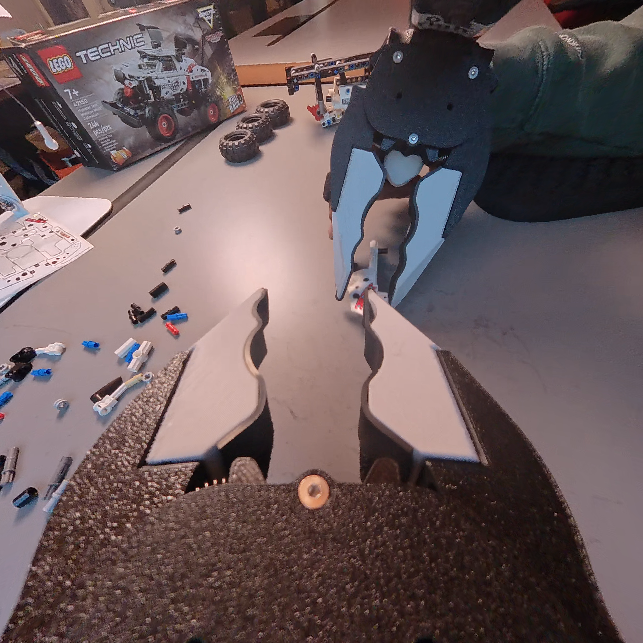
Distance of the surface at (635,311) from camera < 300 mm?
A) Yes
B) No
A) Yes
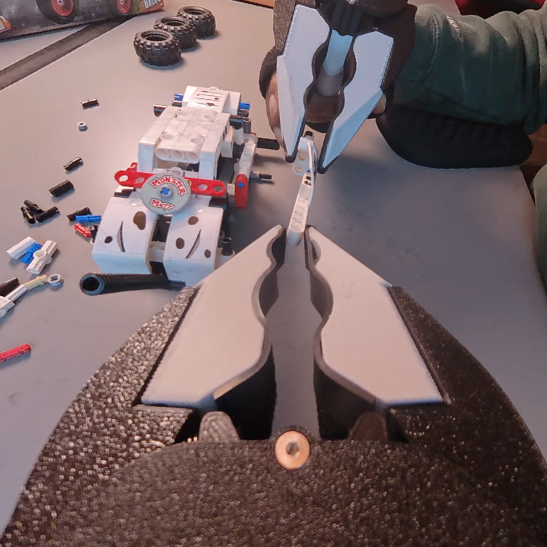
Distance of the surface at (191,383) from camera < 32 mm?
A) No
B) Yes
A) No
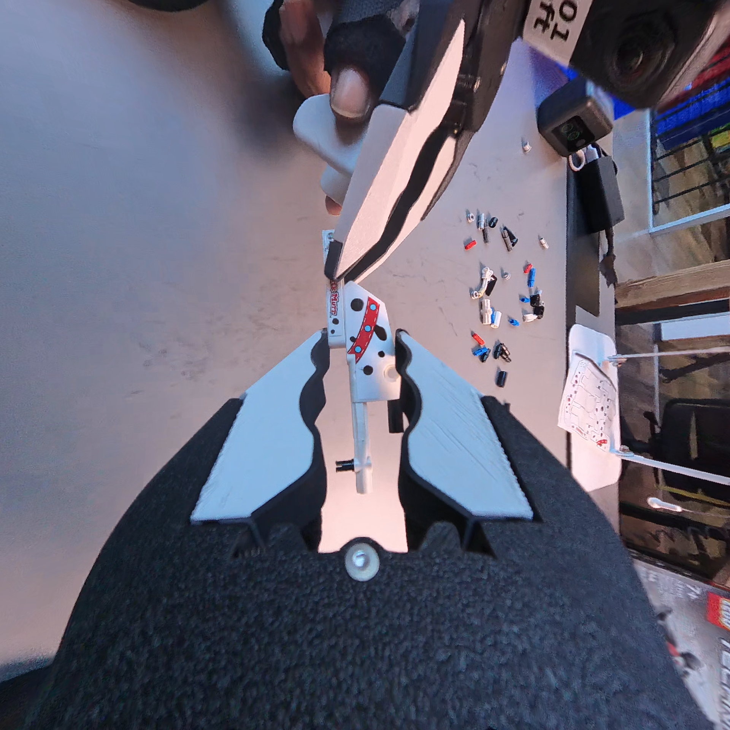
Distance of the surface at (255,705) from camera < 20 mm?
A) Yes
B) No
B) No
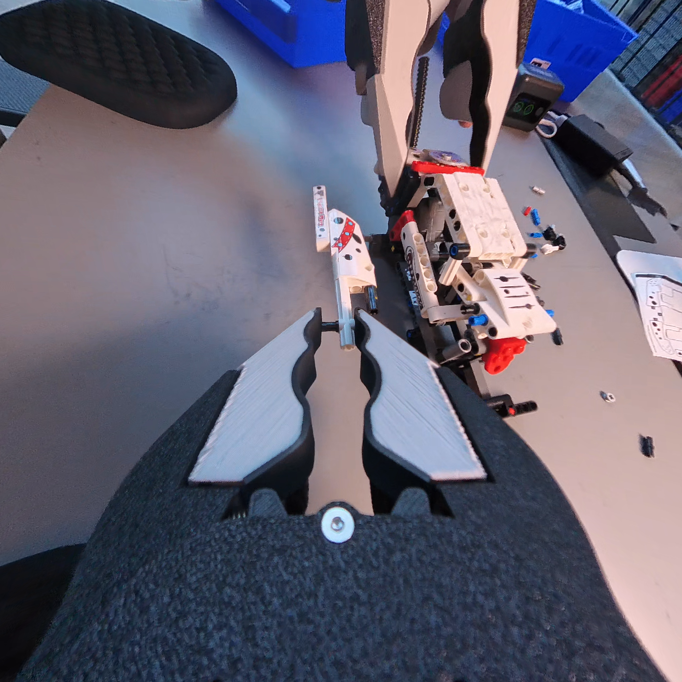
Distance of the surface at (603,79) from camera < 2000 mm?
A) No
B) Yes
A) No
